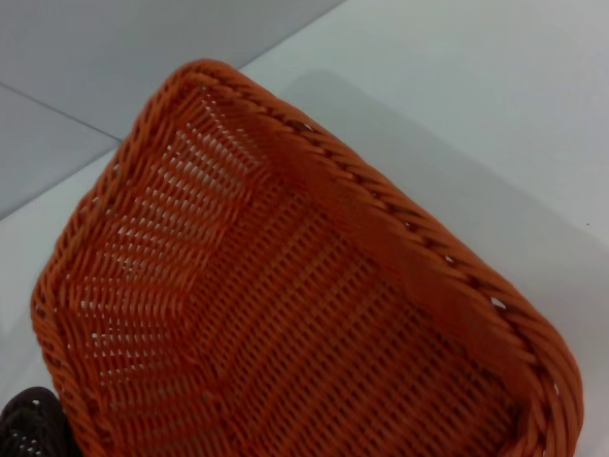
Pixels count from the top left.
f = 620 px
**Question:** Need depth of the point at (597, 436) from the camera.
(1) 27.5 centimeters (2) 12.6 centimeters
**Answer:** (1)

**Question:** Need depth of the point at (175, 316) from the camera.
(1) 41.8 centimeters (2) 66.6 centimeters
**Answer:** (1)

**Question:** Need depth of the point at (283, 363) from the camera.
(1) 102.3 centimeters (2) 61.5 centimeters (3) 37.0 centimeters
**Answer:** (3)

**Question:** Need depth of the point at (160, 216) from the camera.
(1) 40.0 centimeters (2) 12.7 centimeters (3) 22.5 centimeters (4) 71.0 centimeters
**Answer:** (1)

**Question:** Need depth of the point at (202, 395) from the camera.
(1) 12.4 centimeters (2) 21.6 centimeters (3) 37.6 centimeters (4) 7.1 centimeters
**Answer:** (3)

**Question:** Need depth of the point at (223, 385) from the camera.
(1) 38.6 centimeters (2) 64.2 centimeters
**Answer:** (1)

